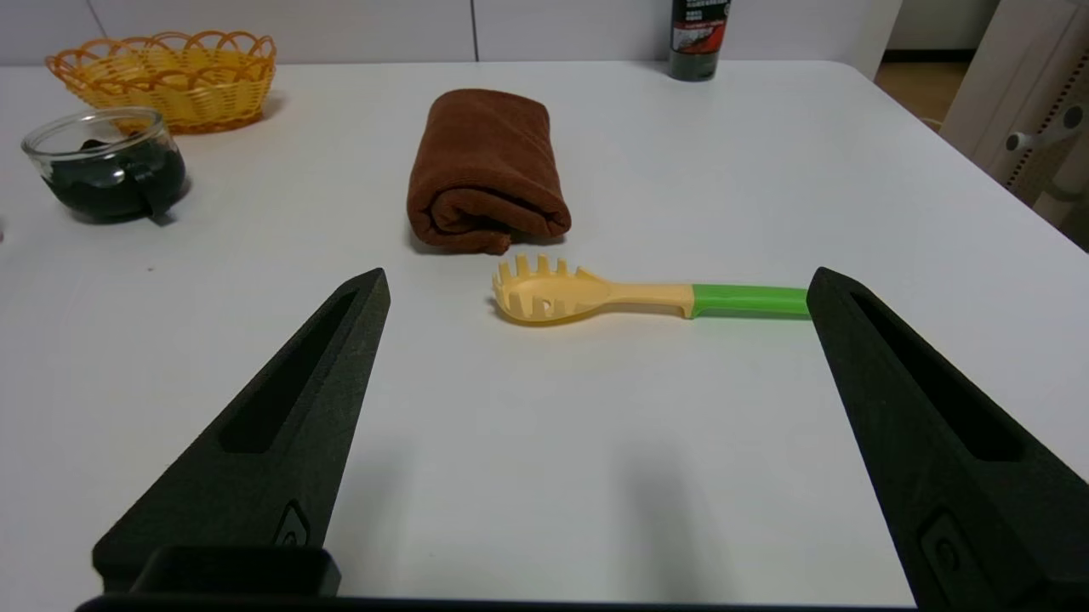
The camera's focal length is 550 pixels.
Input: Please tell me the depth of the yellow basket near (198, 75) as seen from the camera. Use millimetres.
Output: 477 mm
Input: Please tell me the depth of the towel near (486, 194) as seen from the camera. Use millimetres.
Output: 310 mm
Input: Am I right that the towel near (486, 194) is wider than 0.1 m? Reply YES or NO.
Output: NO
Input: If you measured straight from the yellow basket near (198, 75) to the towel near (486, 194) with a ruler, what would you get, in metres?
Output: 0.347 m
